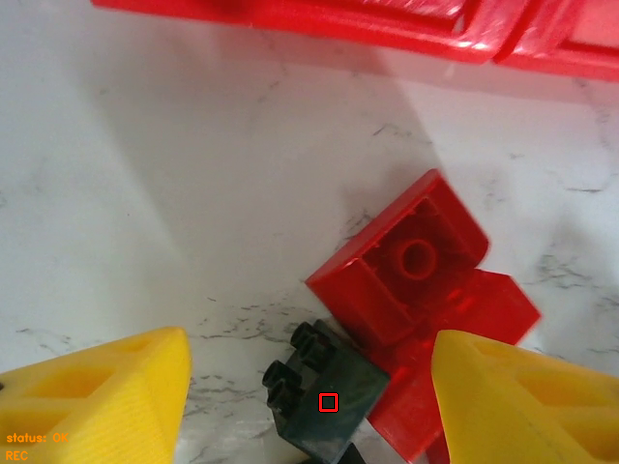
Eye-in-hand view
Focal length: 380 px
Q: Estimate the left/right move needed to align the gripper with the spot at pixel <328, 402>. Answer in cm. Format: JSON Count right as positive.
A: {"right_cm": 0.5}
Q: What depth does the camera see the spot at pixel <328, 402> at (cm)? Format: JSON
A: {"estimate_cm": 10.7}
